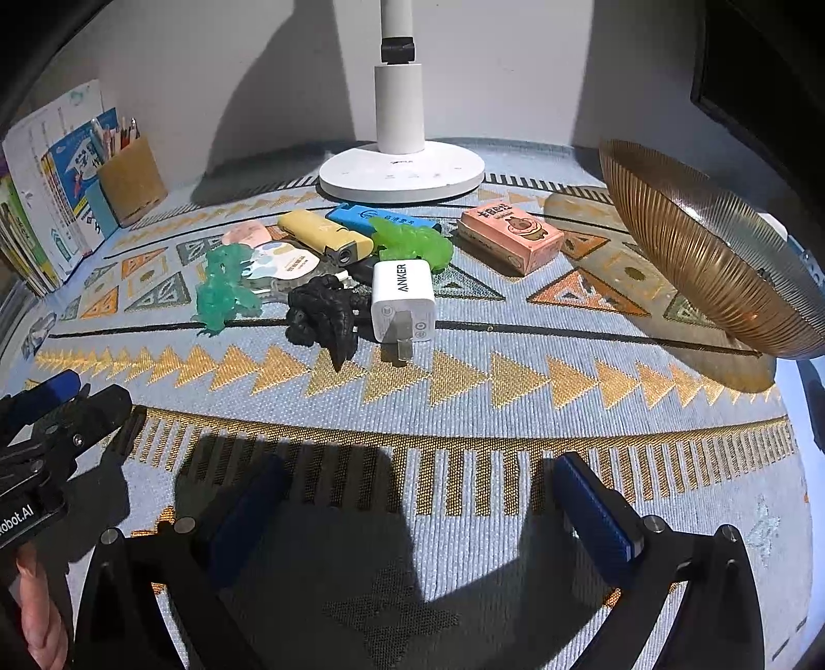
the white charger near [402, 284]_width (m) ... 0.026
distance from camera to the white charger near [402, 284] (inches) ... 5.1
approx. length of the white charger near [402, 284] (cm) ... 4.5
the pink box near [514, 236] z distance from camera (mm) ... 167
